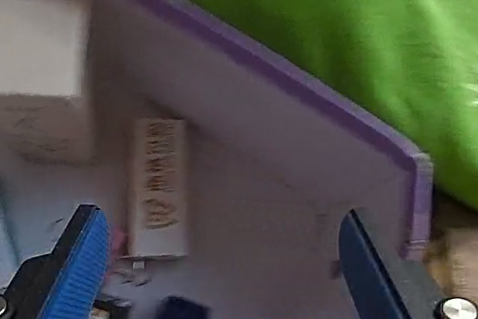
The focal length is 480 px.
### Once the photo is flipped top to bottom, which side of the frame holds the purple box at (154,9), right or left?
left

### The tall cream box at (159,190) sits toward which compass direction, east or west, if this photo was taken with the camera level and looking south?
east

### Does the tall cream box at (159,190) come after or before the image centre in a right-to-left scan?
after

